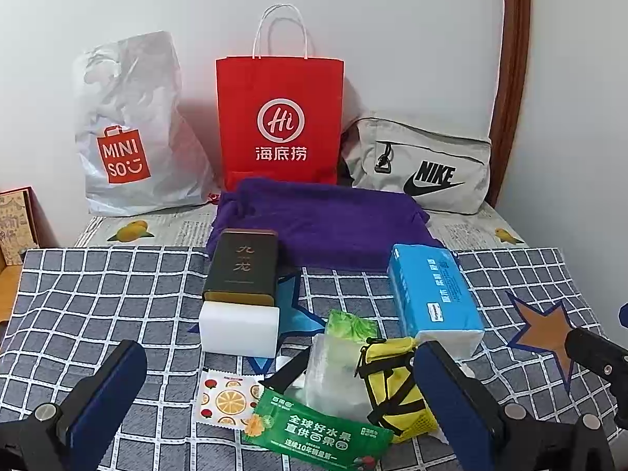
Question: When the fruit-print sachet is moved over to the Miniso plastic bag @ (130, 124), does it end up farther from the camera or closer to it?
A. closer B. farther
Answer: B. farther

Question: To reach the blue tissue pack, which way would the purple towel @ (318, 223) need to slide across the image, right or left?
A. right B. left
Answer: A. right

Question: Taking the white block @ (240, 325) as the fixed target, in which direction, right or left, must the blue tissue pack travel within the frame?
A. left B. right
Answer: A. left

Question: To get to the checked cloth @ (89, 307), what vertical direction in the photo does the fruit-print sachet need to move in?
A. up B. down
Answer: A. up

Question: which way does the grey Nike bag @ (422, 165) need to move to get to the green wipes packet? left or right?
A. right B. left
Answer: B. left

